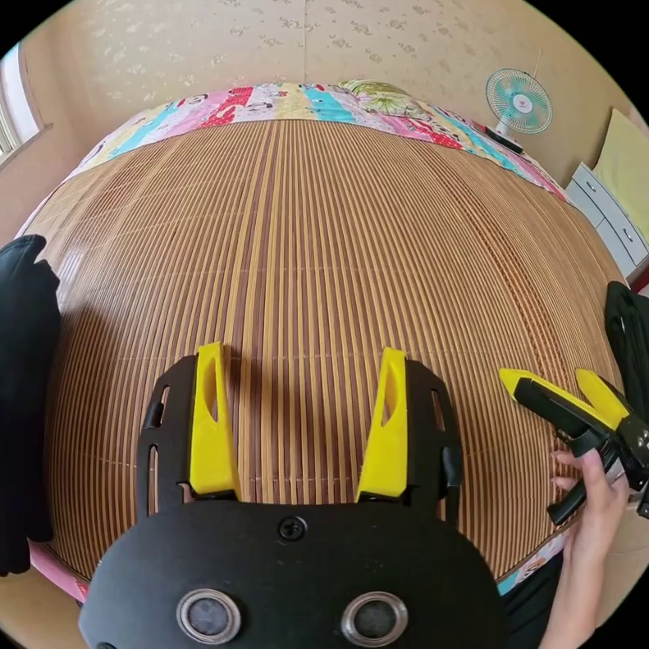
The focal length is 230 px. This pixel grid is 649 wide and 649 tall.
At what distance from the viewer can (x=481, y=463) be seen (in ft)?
0.638

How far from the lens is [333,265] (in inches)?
11.40

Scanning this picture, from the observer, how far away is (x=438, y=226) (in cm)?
36.2

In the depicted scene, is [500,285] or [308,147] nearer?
[500,285]

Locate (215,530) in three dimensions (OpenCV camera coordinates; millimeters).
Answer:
(-40, 78, 58)

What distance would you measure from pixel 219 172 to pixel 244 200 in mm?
135

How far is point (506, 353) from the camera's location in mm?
262

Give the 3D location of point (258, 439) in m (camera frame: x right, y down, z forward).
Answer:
(-0.060, 0.105, 0.189)

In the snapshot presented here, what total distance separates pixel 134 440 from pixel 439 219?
0.553 metres

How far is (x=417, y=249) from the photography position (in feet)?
1.064

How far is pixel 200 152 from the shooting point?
438 millimetres

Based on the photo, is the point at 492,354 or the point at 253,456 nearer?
the point at 253,456

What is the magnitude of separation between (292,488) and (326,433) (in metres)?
0.060

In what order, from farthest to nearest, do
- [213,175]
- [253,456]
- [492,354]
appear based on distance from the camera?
[213,175]
[492,354]
[253,456]

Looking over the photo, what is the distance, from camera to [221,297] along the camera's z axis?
0.830ft

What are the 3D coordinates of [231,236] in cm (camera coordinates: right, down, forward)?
(-12.9, -12.7, 30.0)

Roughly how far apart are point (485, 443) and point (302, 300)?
0.269 metres

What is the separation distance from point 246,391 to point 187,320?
0.112m

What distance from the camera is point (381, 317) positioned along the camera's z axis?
0.262 metres

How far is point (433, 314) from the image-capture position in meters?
0.273

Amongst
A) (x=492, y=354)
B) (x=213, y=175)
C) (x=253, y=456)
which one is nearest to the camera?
(x=253, y=456)

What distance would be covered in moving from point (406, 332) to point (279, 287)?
0.156 m

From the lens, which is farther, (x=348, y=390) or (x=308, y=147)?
(x=308, y=147)
